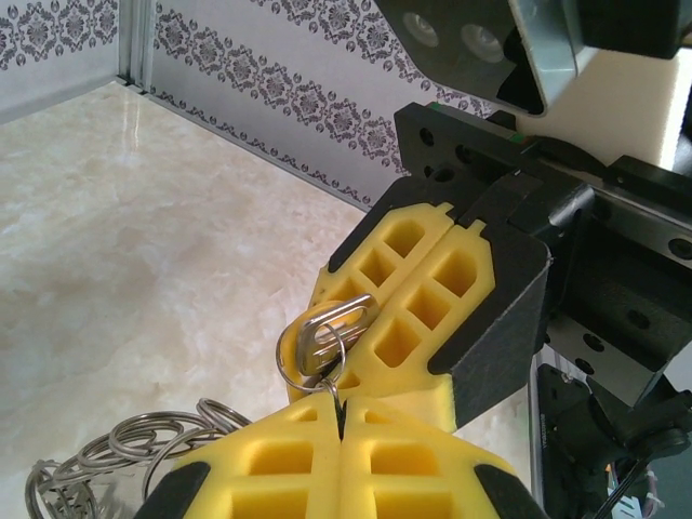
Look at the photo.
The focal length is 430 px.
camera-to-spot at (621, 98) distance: 10 cm
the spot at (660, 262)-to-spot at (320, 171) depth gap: 62 cm
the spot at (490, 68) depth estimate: 9 cm
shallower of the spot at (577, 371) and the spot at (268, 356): the spot at (268, 356)
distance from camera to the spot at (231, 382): 38 cm
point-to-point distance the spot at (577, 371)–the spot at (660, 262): 52 cm
